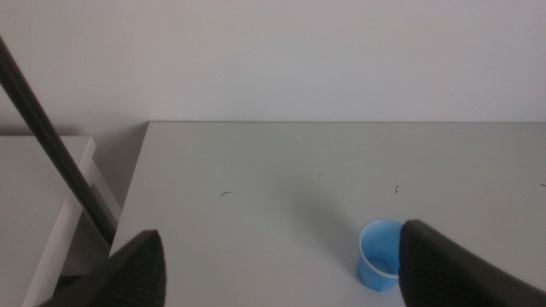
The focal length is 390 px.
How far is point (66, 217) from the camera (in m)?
0.561
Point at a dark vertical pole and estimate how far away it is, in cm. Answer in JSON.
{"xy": [15, 85], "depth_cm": 32.8}
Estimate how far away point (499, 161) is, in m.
0.612
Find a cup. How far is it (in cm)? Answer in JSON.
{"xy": [380, 233], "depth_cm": 46.7}
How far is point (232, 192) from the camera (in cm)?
57.7
